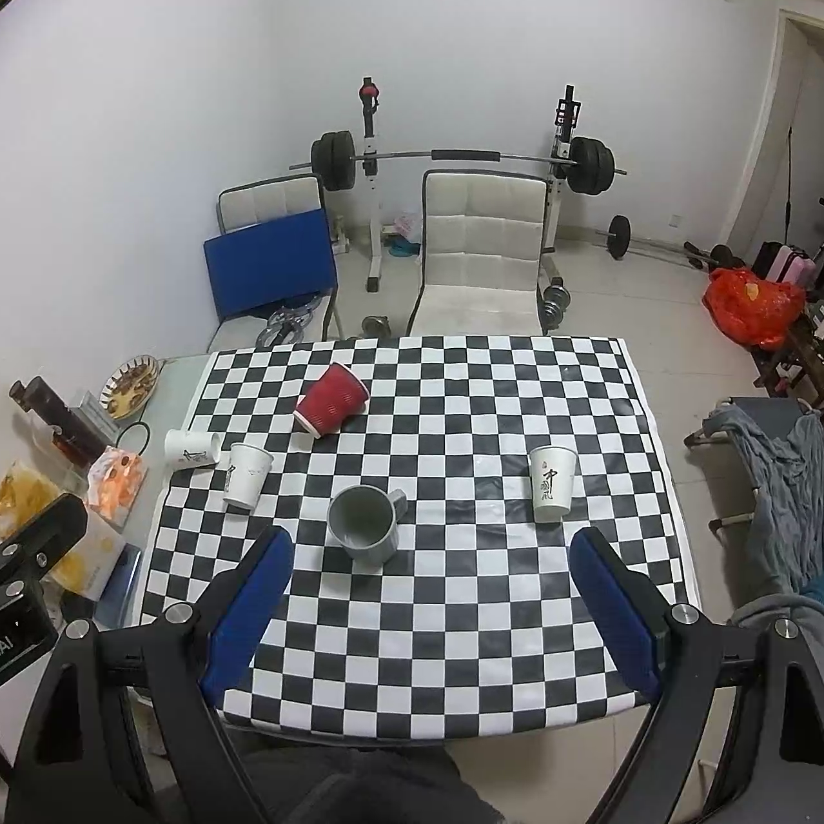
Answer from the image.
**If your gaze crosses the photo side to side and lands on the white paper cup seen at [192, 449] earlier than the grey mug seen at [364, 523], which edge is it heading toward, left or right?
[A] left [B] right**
[B] right

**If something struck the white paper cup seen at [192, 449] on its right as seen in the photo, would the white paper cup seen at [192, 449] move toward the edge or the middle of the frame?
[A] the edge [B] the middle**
[A] the edge

